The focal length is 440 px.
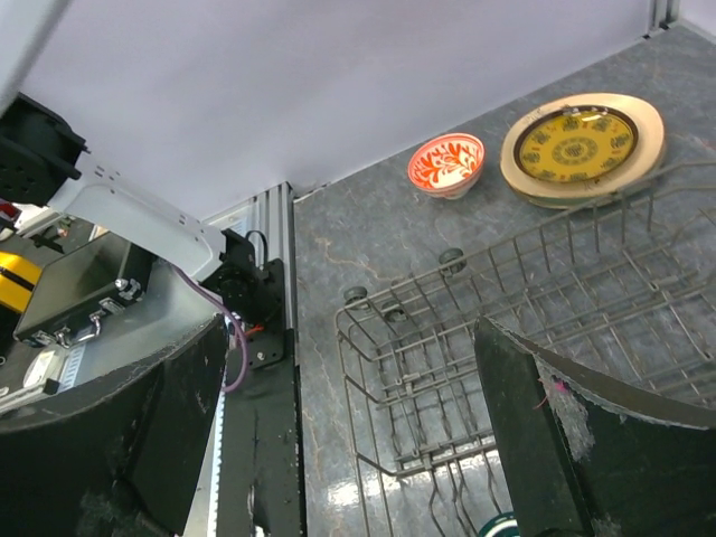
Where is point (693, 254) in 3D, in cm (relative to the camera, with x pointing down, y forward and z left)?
(-1.6, 47.1, -36.6)

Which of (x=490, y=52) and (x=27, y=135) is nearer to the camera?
(x=27, y=135)

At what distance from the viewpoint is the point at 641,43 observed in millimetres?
694

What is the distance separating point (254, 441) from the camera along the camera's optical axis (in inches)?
22.36

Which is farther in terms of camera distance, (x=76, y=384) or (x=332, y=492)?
(x=76, y=384)

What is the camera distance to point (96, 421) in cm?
7.5

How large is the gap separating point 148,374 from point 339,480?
45.2cm

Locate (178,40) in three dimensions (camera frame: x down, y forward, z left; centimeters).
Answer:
(-35.7, 67.7, 27.8)

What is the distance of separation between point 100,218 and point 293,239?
0.35m

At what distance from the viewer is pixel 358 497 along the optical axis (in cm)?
47.4

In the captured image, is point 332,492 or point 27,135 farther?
point 332,492

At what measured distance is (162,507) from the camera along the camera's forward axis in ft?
0.33

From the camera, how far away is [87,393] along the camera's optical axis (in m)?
0.09

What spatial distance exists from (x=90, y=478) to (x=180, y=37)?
755 millimetres

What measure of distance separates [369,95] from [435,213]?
0.27 meters

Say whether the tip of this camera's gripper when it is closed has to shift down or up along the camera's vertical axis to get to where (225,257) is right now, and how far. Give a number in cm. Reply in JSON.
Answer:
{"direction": "up", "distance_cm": 3.6}

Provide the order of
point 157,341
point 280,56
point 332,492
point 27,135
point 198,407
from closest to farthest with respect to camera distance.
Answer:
1. point 198,407
2. point 27,135
3. point 332,492
4. point 280,56
5. point 157,341

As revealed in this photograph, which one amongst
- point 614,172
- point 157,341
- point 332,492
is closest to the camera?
point 332,492

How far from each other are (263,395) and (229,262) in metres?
0.19

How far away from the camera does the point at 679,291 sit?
0.45 m

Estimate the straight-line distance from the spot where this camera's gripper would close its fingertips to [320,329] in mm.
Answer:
491

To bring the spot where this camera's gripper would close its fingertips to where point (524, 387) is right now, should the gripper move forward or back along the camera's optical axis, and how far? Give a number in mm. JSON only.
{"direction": "back", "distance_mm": 42}

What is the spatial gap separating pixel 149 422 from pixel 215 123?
784mm

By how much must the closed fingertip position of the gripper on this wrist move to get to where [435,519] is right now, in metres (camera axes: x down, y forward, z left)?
(0.226, 0.279, -0.080)

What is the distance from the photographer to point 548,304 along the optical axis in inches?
19.99

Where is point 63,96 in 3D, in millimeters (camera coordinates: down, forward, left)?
(-286, 716, 485)

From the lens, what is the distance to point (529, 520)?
10.5 cm
